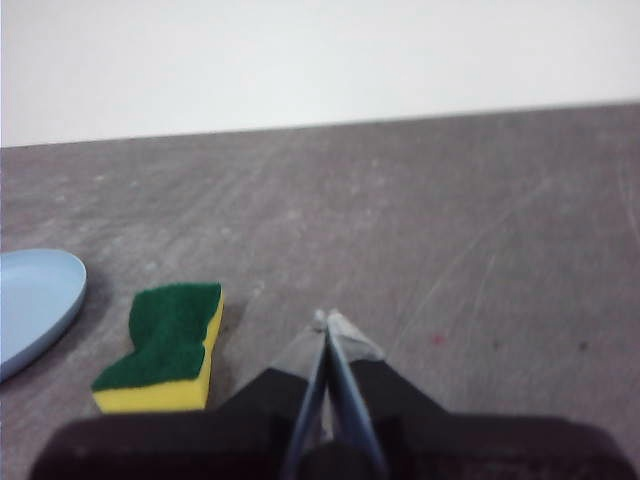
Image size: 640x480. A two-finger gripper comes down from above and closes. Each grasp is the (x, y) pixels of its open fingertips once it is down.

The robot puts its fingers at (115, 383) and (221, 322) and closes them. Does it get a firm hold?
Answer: No

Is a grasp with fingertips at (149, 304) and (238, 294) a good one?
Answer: No

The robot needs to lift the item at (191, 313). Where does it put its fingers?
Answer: [[115, 360], [225, 350]]

